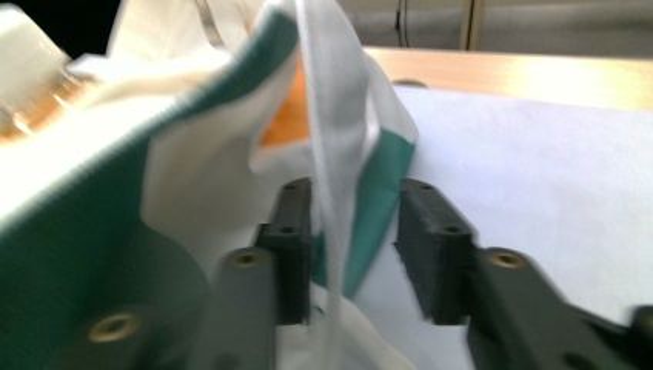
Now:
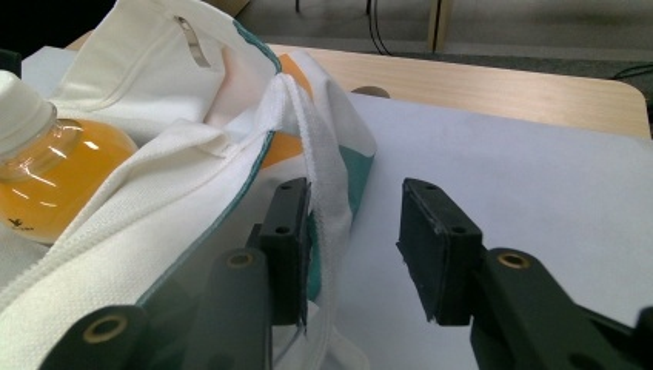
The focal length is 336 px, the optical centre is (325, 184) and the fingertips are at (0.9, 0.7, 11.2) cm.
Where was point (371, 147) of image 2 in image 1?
[413, 132]
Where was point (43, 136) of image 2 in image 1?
[53, 87]
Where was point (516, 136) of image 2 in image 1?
[579, 121]
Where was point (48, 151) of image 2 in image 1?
[55, 104]
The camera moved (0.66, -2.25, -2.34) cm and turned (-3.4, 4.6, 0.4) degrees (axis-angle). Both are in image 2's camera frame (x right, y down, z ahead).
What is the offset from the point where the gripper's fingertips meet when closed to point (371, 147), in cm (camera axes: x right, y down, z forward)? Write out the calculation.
In image 1: (413, 132)
Lens distortion: small
With the camera's turn undone = (413, 132) rotated by (3.4, -4.6, -0.4) degrees = (385, 112)
Disparity in y = 112 - 147 = -35 px
Pixels from centre = 112 - 184 = -72 px
Depth = (focal length · move down - pixels from centre · move ahead) / disparity = (336 · (-2.25) - (-72) · (-2.34)) / (-35) = (-756 - 168.48) / (-35) = -924.48 / (-35) = 26.4 cm
Right of the camera = (x - centre x) · depth / focal length = (371 - 325) · 26.4 / 336 = 3.6 cm
Down from the camera = (y - centre y) · depth / focal length = (147 - 184) · 26.4 / 336 = -2.9 cm
From the fingertips = (right, down, depth) - fingertips = (3.6, -2.9, 26.4) - (0.9, 0.7, 11.2) = (2.7, -3.6, 15.2) cm
Between the fingers? no
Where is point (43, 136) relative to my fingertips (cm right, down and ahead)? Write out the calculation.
In image 1: (53, 87)
Lens distortion: small
With the camera's turn undone = (53, 87) rotated by (3.4, -4.6, -0.4) degrees = (-2, 59)
Disparity in y = 59 - 136 = -77 px
Pixels from centre = 59 - 184 = -125 px
Depth = (focal length · move down - pixels from centre · move ahead) / disparity = (336 · (-2.25) - (-125) · (-2.34)) / (-77) = (-756 - 292.5) / (-77) = -1048.5 / (-77) = 13.6 cm
Right of the camera = (x - centre x) · depth / focal length = (43 - 325) · 13.6 / 336 = -11.4 cm
Down from the camera = (y - centre y) · depth / focal length = (136 - 184) · 13.6 / 336 = -1.9 cm
From the fingertips = (right, down, depth) - fingertips = (-11.4, -1.9, 13.6) - (0.9, 0.7, 11.2) = (-12.3, -2.6, 2.4) cm
Between the fingers? no
